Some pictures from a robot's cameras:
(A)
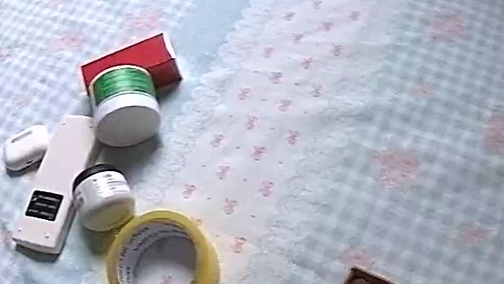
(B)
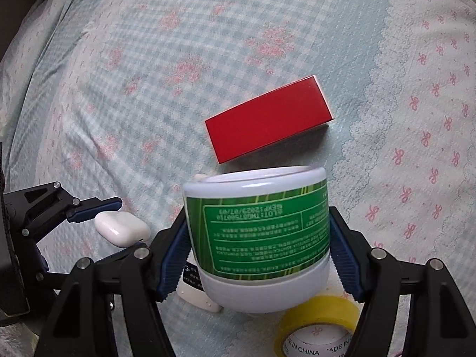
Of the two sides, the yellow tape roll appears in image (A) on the left.
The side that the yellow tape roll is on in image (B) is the right.
